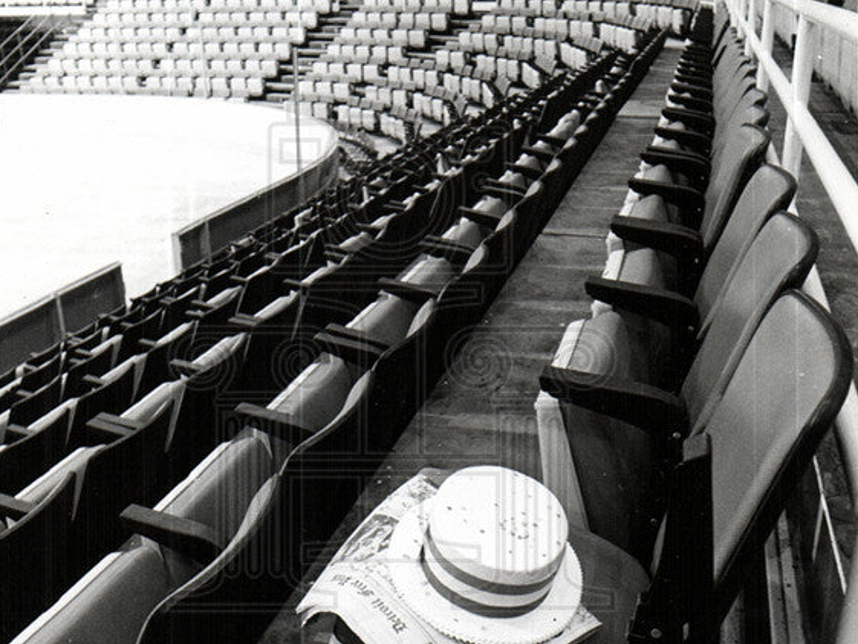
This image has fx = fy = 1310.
**Question:** Grasp planning: width of the straw hat? Tell me briefly.
**Answer:** The straw hat: about 1 foot.

**Question:** Is the width of the hat crown above 0.31 feet?
**Answer:** yes

**Question:** Looking at this photo, what's the depth of the folded newspaper? Tell me briefly.
**Answer:** I'd say 6 feet.

